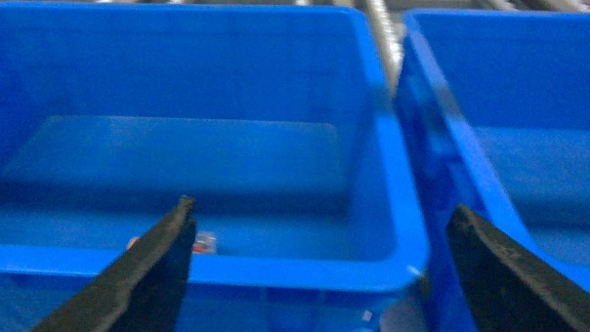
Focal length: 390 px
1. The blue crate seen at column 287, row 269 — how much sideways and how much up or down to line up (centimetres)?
Left 0.8 centimetres, down 7.9 centimetres.
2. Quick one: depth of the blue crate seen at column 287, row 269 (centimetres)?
18.3 centimetres.
